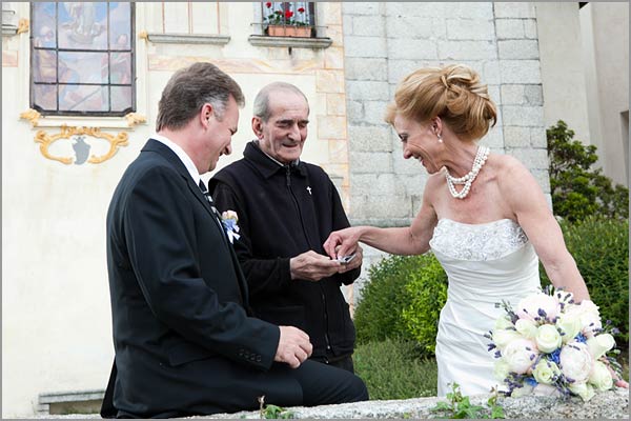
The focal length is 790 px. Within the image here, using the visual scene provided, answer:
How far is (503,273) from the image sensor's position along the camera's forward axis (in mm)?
3840

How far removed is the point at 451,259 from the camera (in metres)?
3.91

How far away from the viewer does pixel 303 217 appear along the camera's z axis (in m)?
4.15

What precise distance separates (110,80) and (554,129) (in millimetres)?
8666

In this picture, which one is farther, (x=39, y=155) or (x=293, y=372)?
(x=39, y=155)

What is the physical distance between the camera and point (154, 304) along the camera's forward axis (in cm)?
266

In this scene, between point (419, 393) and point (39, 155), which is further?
point (39, 155)

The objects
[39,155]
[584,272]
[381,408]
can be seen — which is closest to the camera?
[381,408]

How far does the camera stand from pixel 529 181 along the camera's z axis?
3.57 m

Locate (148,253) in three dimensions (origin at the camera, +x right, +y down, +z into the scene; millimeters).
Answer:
(-560, 143, 2654)

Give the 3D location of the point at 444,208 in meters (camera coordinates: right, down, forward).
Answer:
(0.66, -0.01, 4.05)

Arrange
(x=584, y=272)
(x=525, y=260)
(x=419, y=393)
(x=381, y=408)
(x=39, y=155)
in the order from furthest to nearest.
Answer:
(x=39, y=155), (x=584, y=272), (x=419, y=393), (x=525, y=260), (x=381, y=408)

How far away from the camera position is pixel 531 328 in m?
2.88

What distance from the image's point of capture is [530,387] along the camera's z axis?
283 centimetres

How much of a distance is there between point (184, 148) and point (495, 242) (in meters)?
1.56

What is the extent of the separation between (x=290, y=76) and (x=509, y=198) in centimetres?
727

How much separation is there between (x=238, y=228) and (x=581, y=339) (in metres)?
1.55

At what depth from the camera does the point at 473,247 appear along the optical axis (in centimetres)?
380

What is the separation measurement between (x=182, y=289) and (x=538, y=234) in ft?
5.48

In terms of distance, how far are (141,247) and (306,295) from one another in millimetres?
1486

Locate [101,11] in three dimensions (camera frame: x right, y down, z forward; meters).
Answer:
(-2.80, -2.61, 10.34)

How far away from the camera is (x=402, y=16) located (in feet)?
36.1

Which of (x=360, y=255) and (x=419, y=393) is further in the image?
(x=419, y=393)
